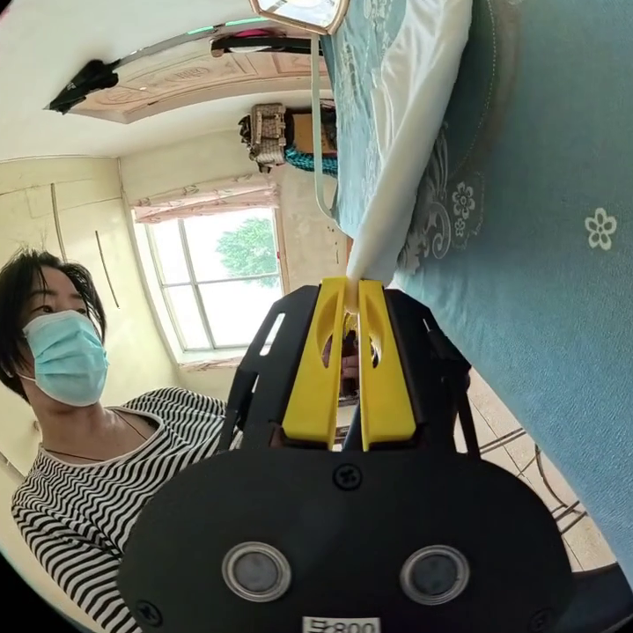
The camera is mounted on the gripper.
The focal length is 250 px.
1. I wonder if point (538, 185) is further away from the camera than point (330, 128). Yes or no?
No.
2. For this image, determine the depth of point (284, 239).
About 3.98 m.
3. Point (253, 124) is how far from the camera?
About 2.24 m.
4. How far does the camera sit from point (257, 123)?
About 2.22 m.
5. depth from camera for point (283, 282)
About 4.42 m.
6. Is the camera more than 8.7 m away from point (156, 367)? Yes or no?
No.
